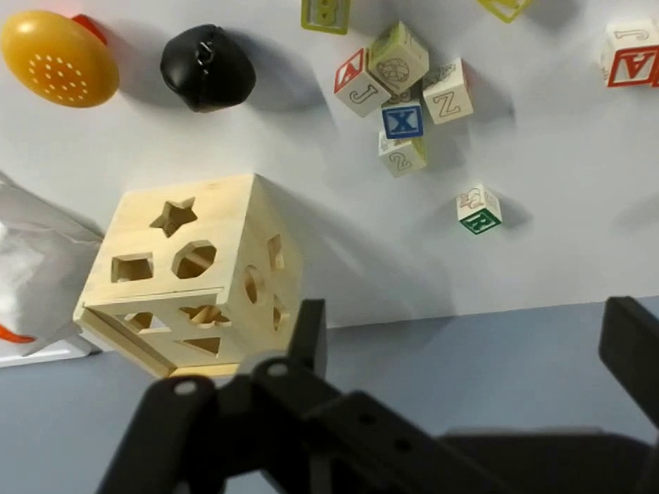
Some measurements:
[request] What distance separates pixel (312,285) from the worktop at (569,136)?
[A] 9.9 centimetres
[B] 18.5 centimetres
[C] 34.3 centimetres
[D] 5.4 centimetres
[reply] C
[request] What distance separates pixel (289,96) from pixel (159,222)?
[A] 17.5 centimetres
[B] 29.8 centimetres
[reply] A
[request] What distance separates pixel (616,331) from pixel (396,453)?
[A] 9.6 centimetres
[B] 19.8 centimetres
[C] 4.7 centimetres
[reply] A
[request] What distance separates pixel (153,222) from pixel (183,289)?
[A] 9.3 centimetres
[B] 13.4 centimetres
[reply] A
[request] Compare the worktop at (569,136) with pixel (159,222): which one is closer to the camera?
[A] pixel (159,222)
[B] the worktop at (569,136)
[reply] B
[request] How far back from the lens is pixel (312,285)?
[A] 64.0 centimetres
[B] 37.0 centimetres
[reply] A
